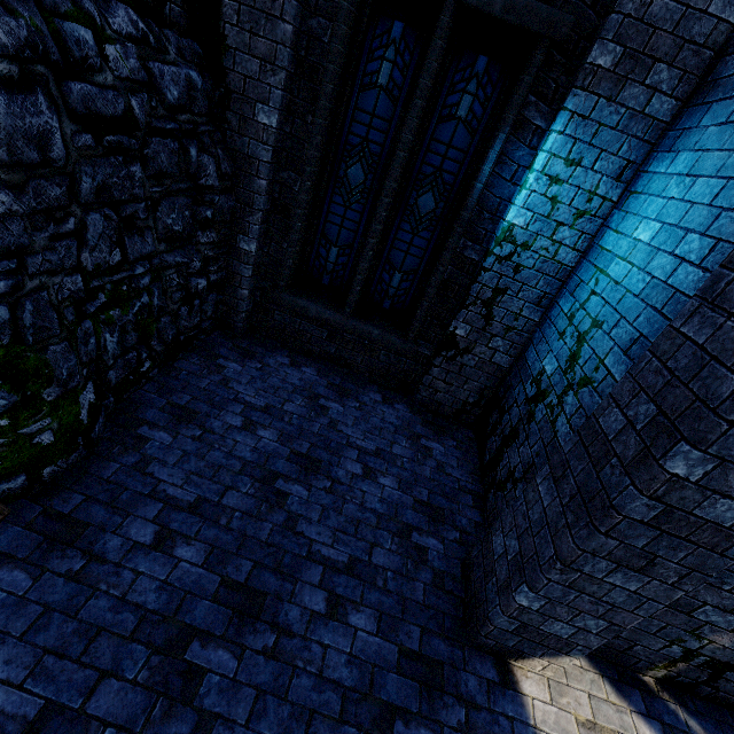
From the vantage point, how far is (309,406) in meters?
4.88

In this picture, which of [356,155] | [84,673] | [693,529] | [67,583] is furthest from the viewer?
[356,155]

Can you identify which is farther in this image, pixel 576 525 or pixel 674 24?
pixel 674 24

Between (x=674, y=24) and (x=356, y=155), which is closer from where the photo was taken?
(x=674, y=24)

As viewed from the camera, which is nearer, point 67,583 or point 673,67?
point 67,583

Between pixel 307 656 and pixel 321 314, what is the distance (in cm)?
395

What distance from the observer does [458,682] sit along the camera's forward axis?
2846 mm

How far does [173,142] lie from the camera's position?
12.0 ft

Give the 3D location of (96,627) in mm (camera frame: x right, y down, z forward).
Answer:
(-1784, 1723, 2424)

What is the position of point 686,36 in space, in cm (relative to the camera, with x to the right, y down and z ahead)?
(281, -291, 323)

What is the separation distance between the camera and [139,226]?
3.53 meters

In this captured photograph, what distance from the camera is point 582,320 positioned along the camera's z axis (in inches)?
153

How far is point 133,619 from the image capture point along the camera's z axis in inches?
99.1

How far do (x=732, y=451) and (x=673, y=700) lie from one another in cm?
311

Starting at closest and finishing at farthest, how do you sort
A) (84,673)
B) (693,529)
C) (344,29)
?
(693,529), (84,673), (344,29)

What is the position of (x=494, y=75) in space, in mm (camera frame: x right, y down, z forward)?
(1424, -3250, 4086)

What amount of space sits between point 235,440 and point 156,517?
108 cm

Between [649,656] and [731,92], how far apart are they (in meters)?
4.82

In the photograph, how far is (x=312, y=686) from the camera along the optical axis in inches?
100

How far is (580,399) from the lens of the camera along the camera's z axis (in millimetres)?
3383

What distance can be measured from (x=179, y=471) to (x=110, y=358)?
126 centimetres

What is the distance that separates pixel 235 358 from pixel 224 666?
3.58 metres

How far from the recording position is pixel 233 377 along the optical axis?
4.84 metres
